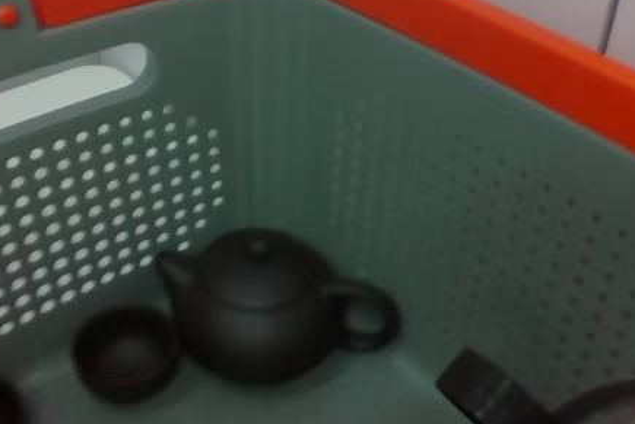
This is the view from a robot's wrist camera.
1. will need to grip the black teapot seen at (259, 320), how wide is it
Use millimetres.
It measures about 83 millimetres.
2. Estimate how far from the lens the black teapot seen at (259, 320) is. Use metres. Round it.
Approximately 0.40 metres.
